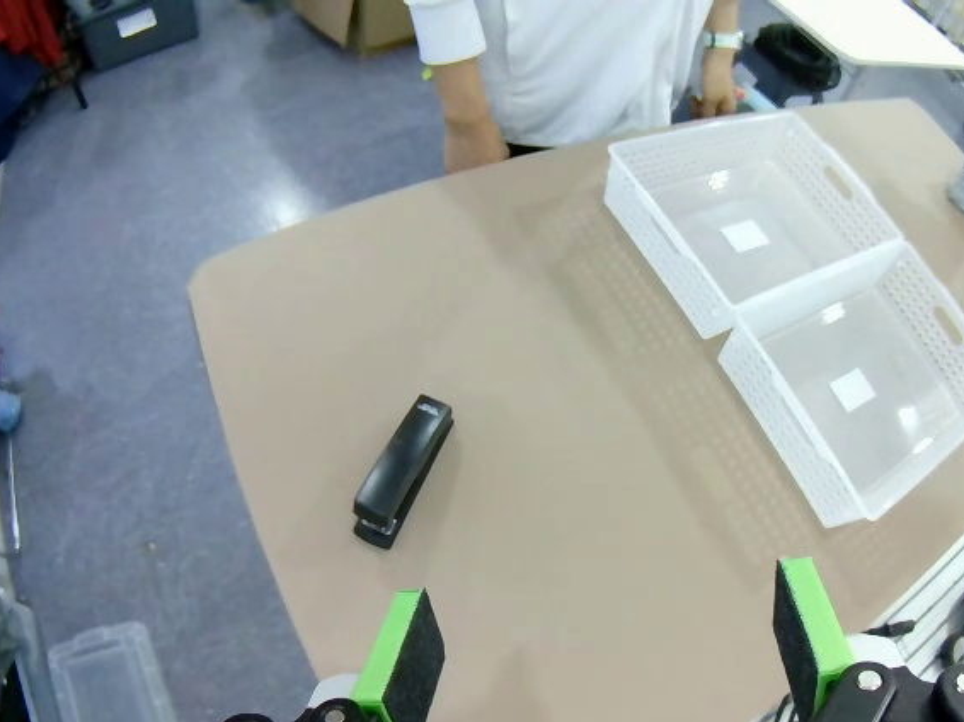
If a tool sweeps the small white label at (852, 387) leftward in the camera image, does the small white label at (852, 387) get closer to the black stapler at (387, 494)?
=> yes
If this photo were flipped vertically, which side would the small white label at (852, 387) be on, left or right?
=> right
